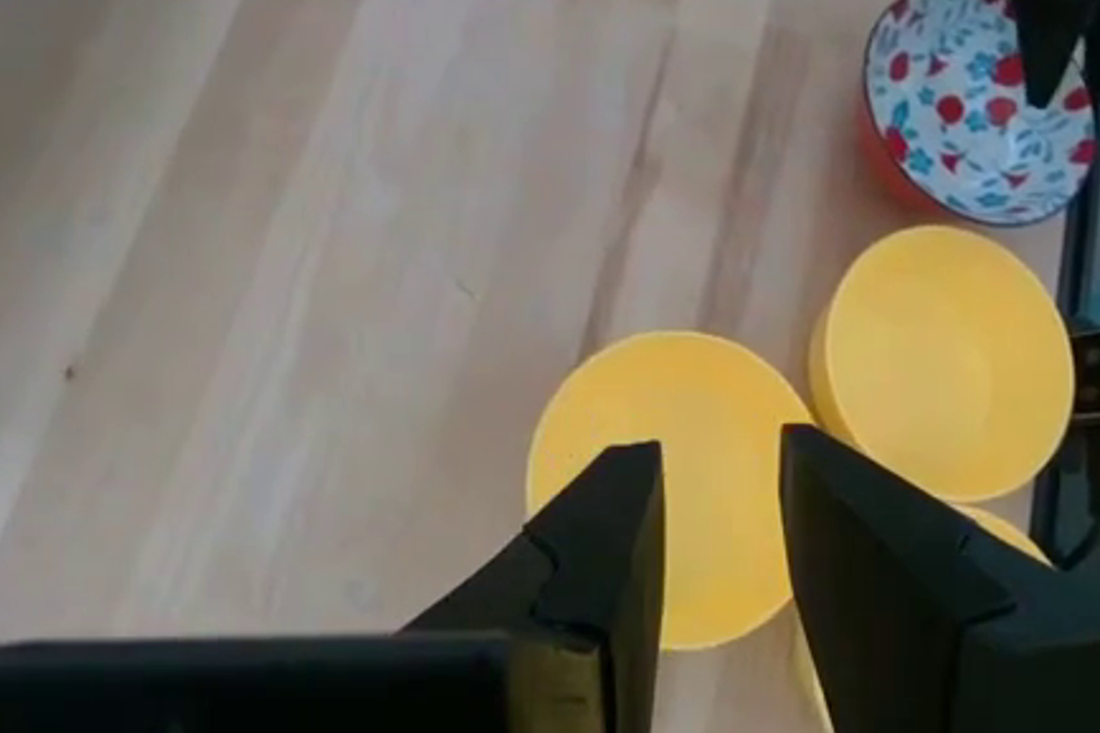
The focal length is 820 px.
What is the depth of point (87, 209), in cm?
32.1
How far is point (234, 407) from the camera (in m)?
0.317
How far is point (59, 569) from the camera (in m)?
0.291
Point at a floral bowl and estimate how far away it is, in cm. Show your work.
Location: (974, 100)
Opposite edges: (861, 97), (1094, 111)
Apparent size = √((1094 - 861)² + (111 - 97)²) = 233 px
Actual size ≈ 10.6 cm
Distance from the camera = focal length × actual size / apparent size = 820 × 10.6 / 233 = 37.3 cm
